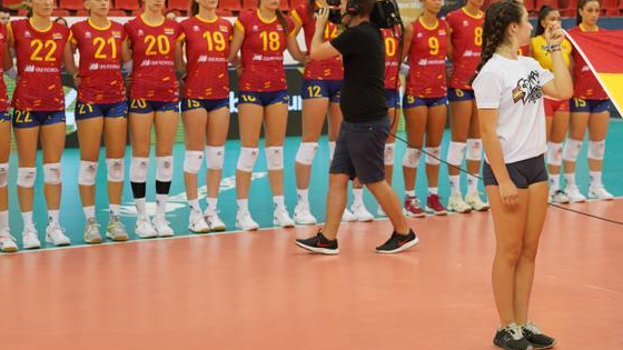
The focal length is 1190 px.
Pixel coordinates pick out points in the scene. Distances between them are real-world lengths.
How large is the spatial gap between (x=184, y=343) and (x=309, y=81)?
444 centimetres

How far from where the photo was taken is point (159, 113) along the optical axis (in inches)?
421

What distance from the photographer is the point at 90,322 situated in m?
7.72

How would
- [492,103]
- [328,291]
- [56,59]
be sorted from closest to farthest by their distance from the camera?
[492,103], [328,291], [56,59]

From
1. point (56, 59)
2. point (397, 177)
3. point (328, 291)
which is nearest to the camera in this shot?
point (328, 291)

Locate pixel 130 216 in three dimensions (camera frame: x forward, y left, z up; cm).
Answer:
(1210, 180, -41)

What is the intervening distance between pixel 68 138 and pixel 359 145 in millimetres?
9310

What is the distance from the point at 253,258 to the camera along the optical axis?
9.73 m

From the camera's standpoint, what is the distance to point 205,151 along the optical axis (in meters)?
11.1

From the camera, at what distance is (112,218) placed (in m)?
10.7

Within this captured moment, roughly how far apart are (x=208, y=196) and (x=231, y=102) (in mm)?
7922

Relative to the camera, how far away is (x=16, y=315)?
794cm

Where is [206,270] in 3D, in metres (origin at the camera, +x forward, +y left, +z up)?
(9.28, 0.80, -0.74)

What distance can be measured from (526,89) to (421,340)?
1653 mm

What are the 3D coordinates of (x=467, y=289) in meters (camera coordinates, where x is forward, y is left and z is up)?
(8.49, -1.12, -0.82)

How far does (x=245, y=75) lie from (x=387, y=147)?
177 centimetres

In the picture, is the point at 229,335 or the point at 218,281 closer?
the point at 229,335

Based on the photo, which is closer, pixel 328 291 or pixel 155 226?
pixel 328 291

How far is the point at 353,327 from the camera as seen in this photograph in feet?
24.5

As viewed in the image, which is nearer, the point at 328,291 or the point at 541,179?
the point at 541,179

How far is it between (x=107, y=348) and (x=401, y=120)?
26.4 ft

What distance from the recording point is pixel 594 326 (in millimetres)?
7421

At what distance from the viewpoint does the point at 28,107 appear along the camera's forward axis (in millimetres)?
10139
